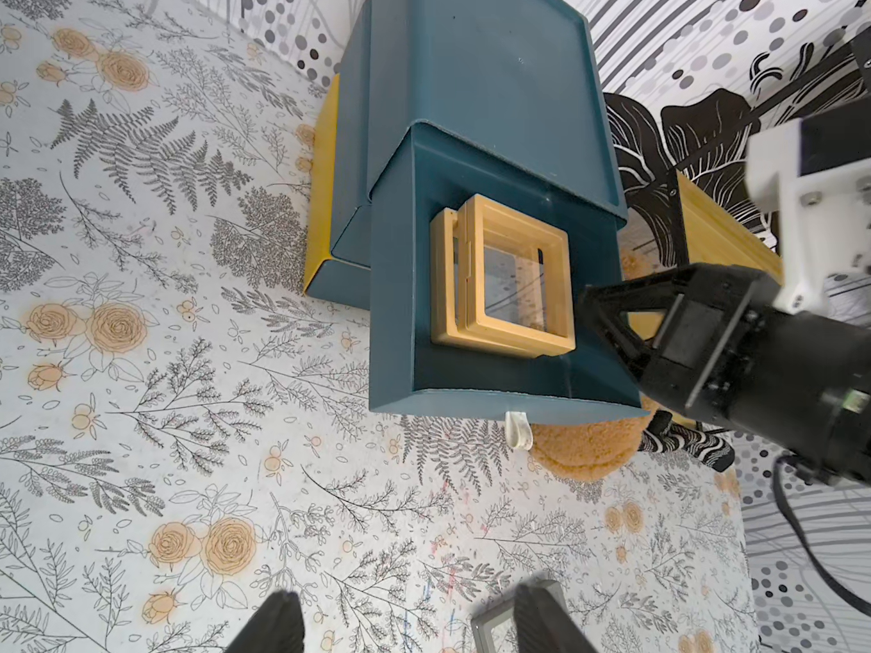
Lateral alignment with the dark teal chest near (484, 75): which direction should the gripper move?
Answer: right
With fingertips that can travel 10 inches in a straight line, would the gripper manage to reach the pulled-out drawer near (397, 348)?
Answer: yes
